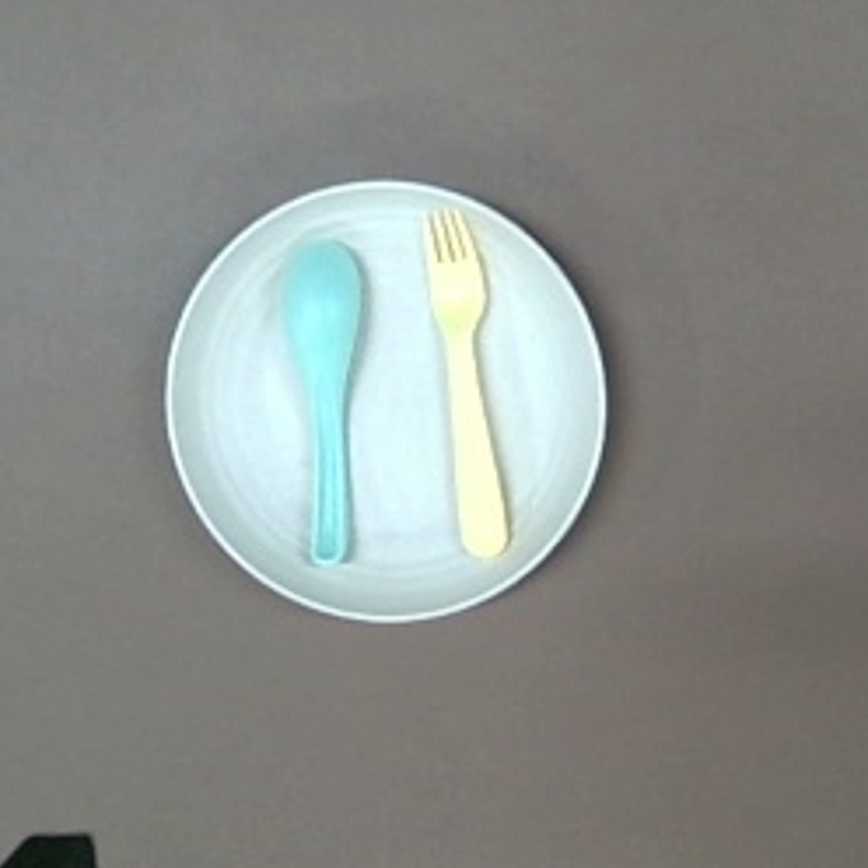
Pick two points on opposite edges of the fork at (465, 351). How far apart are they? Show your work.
True size ~ 16.1 cm
Edge pixels: (447, 207), (491, 558)
Apparent size = sqrt((491 - 447)**2 + (558 - 207)**2) = 354 px
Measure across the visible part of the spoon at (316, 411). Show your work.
True size ~ 14.4 cm
Edge pixels: (309, 550), (326, 239)
Apparent size = sqrt((326 - 309)**2 + (550 - 239)**2) = 311 px
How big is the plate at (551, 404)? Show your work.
True size ~ 20.1 cm
Edge pixels: (166, 402), (607, 402)
Apparent size = 607 - 166 = 441 px
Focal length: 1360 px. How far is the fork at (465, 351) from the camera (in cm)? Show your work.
Depth = focal length * true size / apparent size = 1360 * 16.1 / 354 = 61.9 cm
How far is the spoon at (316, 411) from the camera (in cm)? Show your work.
Depth = focal length * true size / apparent size = 1360 * 14.4 / 311 = 63.0 cm
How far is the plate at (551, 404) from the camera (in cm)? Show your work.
Depth = focal length * true size / apparent size = 1360 * 20.1 / 441 = 62.0 cm
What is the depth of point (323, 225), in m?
0.619
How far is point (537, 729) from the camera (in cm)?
64.0
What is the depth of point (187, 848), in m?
0.648
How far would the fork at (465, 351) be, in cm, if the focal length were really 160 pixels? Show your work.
Depth = focal length * true size / apparent size = 160 * 16.1 / 354 = 7.3 cm
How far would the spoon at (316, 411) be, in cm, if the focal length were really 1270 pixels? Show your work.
Depth = focal length * true size / apparent size = 1270 * 14.4 / 311 = 58.8 cm
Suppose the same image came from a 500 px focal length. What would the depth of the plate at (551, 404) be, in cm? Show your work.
Depth = focal length * true size / apparent size = 500 * 20.1 / 441 = 22.8 cm
